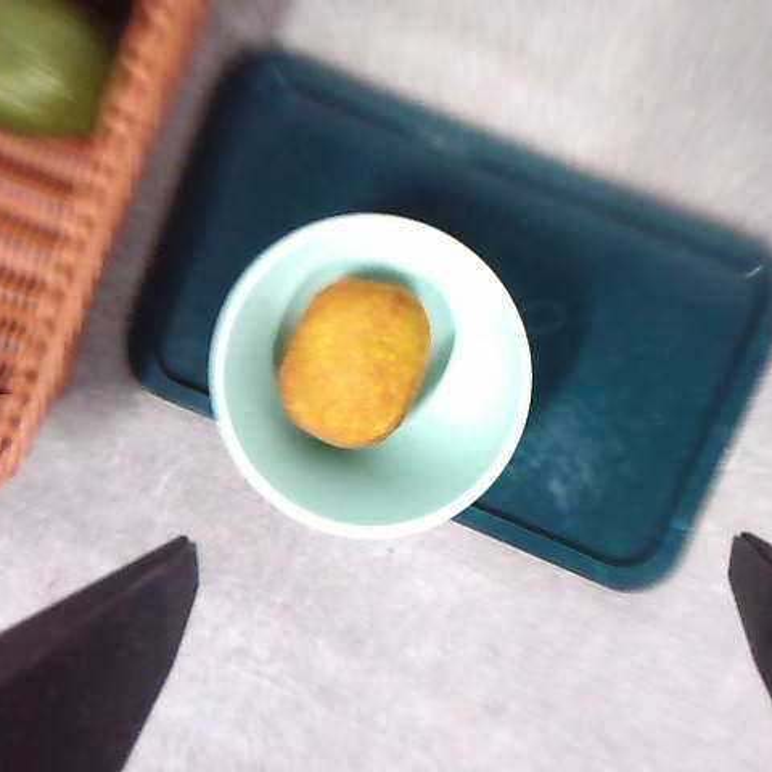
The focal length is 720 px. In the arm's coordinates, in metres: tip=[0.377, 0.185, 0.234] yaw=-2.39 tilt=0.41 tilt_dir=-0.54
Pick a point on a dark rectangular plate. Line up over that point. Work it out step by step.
Dark rectangular plate: at (652, 306)
Going straight down, the gripper lands at: (515, 462)
Gap right in the picture ≈ 0.059 m
Gap up in the picture ≈ 0.069 m
Picture right, in the arm's axes = (cos(yaw), sin(yaw)) = (cos(-2.39), sin(-2.39)) = (-0.731, -0.683)
Picture up, in the arm's axes = (-sin(yaw), cos(yaw)) = (0.683, -0.731)
Move = gap right × picture right + gap up × picture up = 0.059 × (-0.731, -0.683) + 0.069 × (0.683, -0.731) = (0.004, -0.091) m
Target = tip + move = (0.377, 0.185) + (0.004, -0.091) = (0.381, 0.094) m
Length of the move = √(0.004² + (-0.091)²) = 0.091 m
Lined up to begin with (within 0.02 m)? 0.091 ≥ 0.02, so no
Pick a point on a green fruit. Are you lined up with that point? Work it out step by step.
Green fruit: at (26, 63)
Going straight down, the gripper lands at: (515, 462)
Gap right in the picture ≈ -0.178 m
Gap up in the picture ≈ 0.150 m
Picture right, in the arm's axes = (cos(yaw), sin(yaw)) = (cos(-2.39), sin(-2.39)) = (-0.731, -0.683)
Picture up, in the arm's axes = (-sin(yaw), cos(yaw)) = (0.683, -0.731)
Move = gap right × picture right + gap up × picture up = -0.178 × (-0.731, -0.683) + 0.150 × (0.683, -0.731) = (0.233, 0.012) m
Target = tip + move = (0.377, 0.185) + (0.233, 0.012) = (0.610, 0.197) m
Length of the move = √(0.233² + 0.012²) = 0.233 m
Lined up (within 0.02 m)? 0.233 ≥ 0.02, so no
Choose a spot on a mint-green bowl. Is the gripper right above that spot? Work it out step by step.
Mint-green bowl: at (402, 486)
Going straight down, the gripper lands at: (515, 462)
Gap right in the picture ≈ -0.044 m
Gap up in the picture ≈ -0.007 m
Picture right, in the arm's axes = (cos(yaw), sin(yaw)) = (cos(-2.39), sin(-2.39)) = (-0.731, -0.683)
Picture up, in the arm's axes = (-sin(yaw), cos(yaw)) = (0.683, -0.731)
Move = gap right × picture right + gap up × picture up = -0.044 × (-0.731, -0.683) + (-0.007) × (0.683, -0.731) = (0.027, 0.035) m
Target = tip + move = (0.377, 0.185) + (0.027, 0.035) = (0.404, 0.220) m
Length of the move = √(0.027² + 0.035²) = 0.044 m
Lined up (within 0.02 m)? 0.044 ≥ 0.02, so no
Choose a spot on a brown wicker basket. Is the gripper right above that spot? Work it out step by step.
Brown wicker basket: at (29, 216)
Going straight down, the gripper lands at: (515, 462)
Gap right in the picture ≈ -0.213 m
Gap up in the picture ≈ 0.106 m
Picture right, in the arm's axes = (cos(yaw), sin(yaw)) = (cos(-2.39), sin(-2.39)) = (-0.731, -0.683)
Picture up, in the arm's axes = (-sin(yaw), cos(yaw)) = (0.683, -0.731)
Move = gap right × picture right + gap up × picture up = -0.213 × (-0.731, -0.683) + 0.106 × (0.683, -0.731) = (0.228, 0.068) m
Target = tip + move = (0.377, 0.185) + (0.228, 0.068) = (0.605, 0.253) m
Length of the move = √(0.228² + 0.068²) = 0.238 m
Lined up (within 0.02 m)? 0.238 ≥ 0.02, so no
